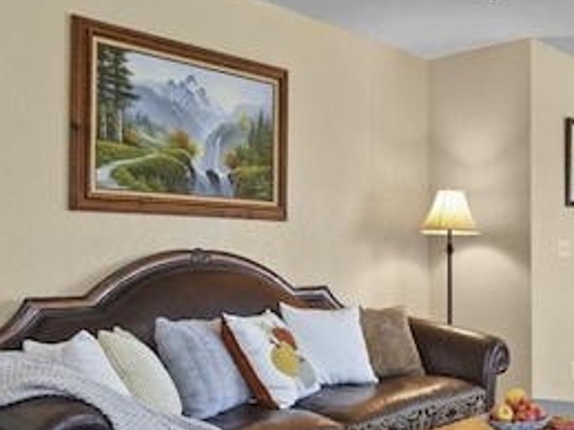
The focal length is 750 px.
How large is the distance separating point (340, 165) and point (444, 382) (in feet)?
5.00

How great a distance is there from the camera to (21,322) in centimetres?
309

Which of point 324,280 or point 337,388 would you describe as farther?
point 324,280

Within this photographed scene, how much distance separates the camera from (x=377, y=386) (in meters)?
3.39

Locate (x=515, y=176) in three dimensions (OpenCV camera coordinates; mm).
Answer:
(1397, -245, 4449)

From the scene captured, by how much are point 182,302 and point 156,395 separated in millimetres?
714

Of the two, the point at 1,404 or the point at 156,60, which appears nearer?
the point at 1,404

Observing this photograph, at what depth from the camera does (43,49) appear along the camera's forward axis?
3.41m

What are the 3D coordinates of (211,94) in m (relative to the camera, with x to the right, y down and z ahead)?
(-0.34, -0.58, 3.89)

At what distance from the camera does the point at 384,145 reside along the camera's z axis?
4.71 metres

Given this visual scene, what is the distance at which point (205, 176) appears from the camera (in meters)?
3.84

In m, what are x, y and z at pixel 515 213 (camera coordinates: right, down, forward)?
(1.40, -0.01, 4.44)

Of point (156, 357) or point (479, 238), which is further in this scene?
point (479, 238)

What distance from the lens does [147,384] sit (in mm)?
2787

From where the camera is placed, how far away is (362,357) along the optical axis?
3.58 metres

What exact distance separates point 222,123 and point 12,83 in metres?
0.97

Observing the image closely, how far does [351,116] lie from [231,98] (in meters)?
0.86

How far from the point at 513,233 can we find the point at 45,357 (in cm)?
276

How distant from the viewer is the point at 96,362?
2.70 m

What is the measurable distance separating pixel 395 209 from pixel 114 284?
6.52 feet

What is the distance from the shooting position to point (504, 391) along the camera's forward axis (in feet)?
14.7

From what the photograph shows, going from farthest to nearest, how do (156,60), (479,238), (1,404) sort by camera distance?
1. (479,238)
2. (156,60)
3. (1,404)

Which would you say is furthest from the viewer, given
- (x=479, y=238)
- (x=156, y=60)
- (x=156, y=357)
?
(x=479, y=238)
